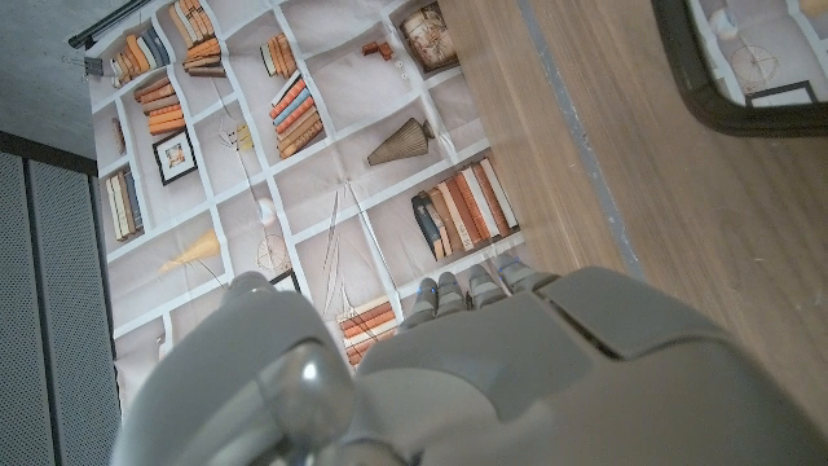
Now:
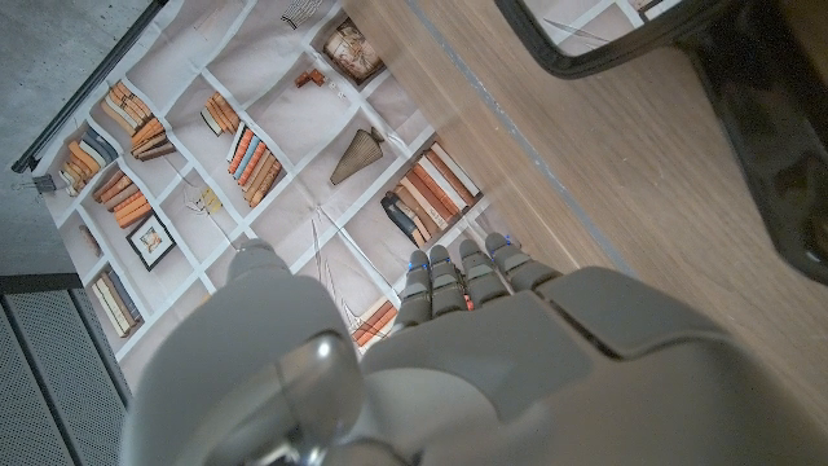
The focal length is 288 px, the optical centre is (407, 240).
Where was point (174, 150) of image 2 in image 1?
[223, 76]
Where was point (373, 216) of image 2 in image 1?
[399, 211]
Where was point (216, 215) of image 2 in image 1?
[245, 154]
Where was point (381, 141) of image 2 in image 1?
[430, 137]
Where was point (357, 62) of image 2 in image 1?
[431, 50]
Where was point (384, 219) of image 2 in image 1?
[410, 218]
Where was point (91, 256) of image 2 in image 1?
[114, 151]
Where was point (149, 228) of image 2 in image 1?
[177, 143]
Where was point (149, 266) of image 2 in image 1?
[165, 180]
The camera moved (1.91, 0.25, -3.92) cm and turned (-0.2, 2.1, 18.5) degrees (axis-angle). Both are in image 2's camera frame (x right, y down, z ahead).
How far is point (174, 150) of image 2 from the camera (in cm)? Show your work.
Same point in image 1: (223, 76)
Lens distortion: small, but non-square pixels can throw off triangulation
Depth ≈ 67.8 cm
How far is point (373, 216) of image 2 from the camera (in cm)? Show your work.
Same point in image 1: (399, 211)
Lens distortion: small
Corrected for the turn = (399, 211) rotated by (0.2, -2.1, -18.5) degrees = (380, 216)
Shift in x = 380 − 373 = 7 px, too small to triangulate
Depth ≈ 57.9 cm
